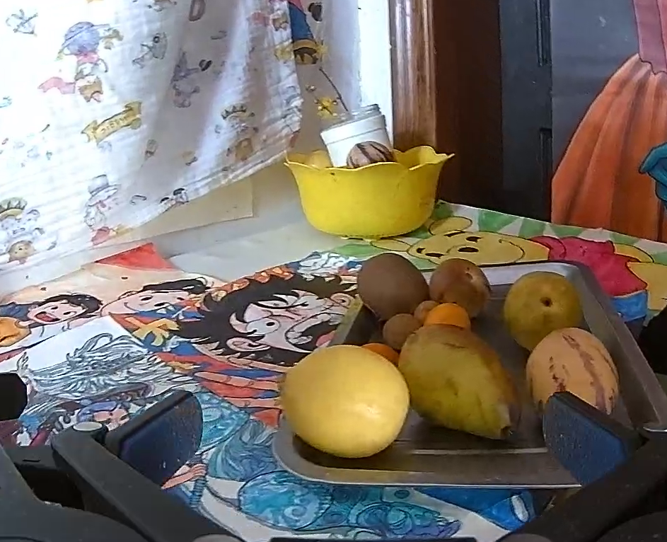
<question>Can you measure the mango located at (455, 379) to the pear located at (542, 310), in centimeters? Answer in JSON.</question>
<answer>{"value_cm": 9.2}</answer>
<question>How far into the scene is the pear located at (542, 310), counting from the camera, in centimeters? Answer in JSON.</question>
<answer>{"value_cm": 30.3}</answer>
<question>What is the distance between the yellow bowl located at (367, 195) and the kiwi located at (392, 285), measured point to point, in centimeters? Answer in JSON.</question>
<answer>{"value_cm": 22.4}</answer>
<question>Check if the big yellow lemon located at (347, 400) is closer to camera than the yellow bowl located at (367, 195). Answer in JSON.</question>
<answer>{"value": true}</answer>
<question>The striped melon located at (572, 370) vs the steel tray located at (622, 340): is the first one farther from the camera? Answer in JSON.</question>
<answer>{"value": false}</answer>
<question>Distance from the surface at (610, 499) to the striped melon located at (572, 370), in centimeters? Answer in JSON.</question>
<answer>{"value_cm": 18.7}</answer>
